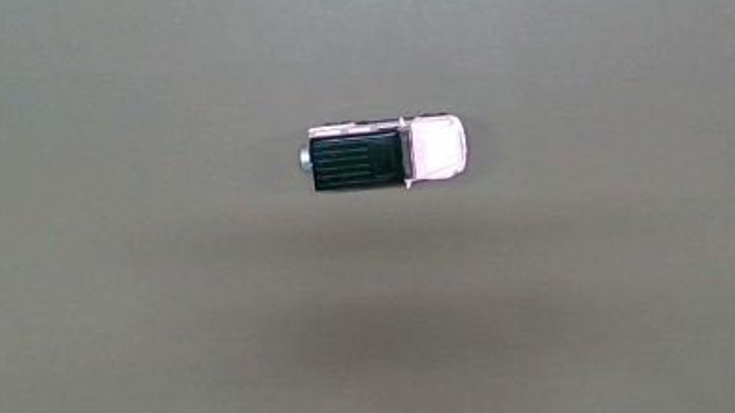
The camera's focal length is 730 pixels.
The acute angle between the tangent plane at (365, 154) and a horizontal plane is 5 degrees.
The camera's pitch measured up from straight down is 13 degrees.
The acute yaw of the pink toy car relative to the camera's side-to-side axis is 4 degrees.
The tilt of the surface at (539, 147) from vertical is 90 degrees.
